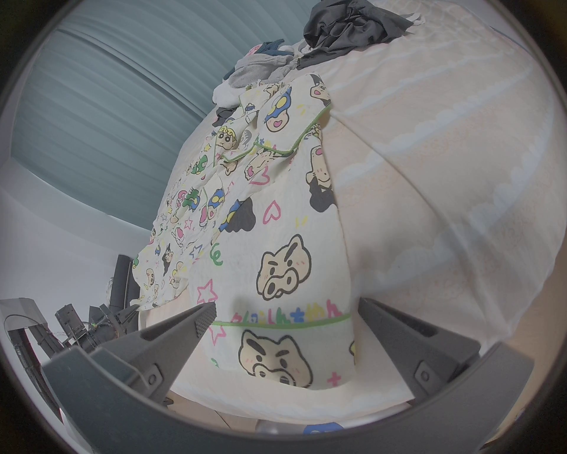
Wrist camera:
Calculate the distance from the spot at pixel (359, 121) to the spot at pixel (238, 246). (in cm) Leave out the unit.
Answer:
16.6
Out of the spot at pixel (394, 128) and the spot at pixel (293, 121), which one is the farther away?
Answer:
spot at pixel (293, 121)
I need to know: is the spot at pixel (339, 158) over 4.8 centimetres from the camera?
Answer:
yep
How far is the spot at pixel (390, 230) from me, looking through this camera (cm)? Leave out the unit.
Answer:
8.0
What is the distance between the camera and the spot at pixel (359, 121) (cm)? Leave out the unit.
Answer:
12.1
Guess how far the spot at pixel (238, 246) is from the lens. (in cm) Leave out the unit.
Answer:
13.2
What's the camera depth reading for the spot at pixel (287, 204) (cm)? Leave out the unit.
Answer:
11.8
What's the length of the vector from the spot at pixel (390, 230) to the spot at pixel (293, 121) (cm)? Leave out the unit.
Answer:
13.7
